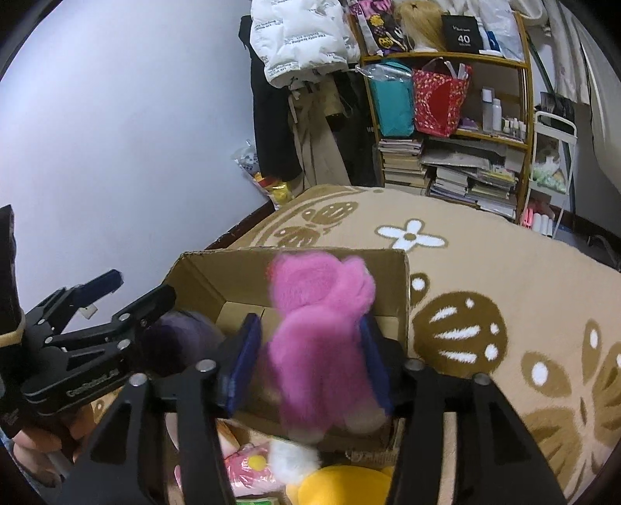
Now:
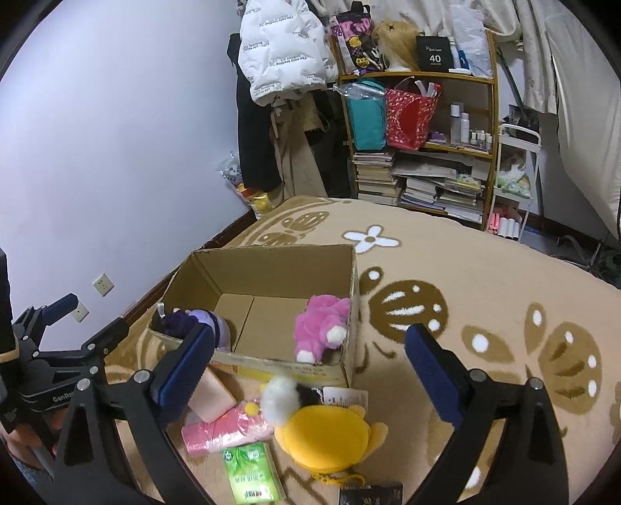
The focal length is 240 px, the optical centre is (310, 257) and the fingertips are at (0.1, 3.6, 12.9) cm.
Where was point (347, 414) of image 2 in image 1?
[379, 476]
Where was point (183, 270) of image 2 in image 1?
[173, 274]
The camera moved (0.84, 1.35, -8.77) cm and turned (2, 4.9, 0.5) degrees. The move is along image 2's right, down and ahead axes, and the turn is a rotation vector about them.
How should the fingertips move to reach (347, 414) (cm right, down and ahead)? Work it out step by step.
Match in image 1: (379, 476)
Lens distortion: too large to triangulate
Depth by eye ≈ 19.8 cm
Right of the camera ≈ 3.7 cm
Down from the camera ≈ 15.5 cm
Offset = (right, down, depth) − fingertips = (3.7, 15.5, 19.8) − (0.1, 3.6, 12.9) = (3.6, 11.9, 6.9) cm
Between the fingers? no
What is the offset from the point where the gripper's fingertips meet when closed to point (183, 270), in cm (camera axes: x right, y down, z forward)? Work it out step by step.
Match in image 1: (173, 274)
Lens distortion: large, but it has little effect on this depth
Corrected for the turn = (173, 274) rotated by (-2, -4.9, -0.5) degrees = (144, 285)
Disparity in x = 144 − 183 = -39 px
Pixels from centre = 144 − 310 = -166 px
Depth = (focal length × move right − pixels from centre × move ahead) / disparity = (240 × 0.84 − (-166) × (-8.77)) / (-39) = (201.6 − 1455.82) / (-39) = -1254.22 / (-39) = 32.2 cm
Right of the camera ≈ -18.8 cm
Down from the camera ≈ 1.9 cm
Offset = (right, down, depth) − fingertips = (-18.8, 1.9, 32.2) − (0.1, 3.6, 12.9) = (-18.9, -1.7, 19.3) cm
Between the fingers? no
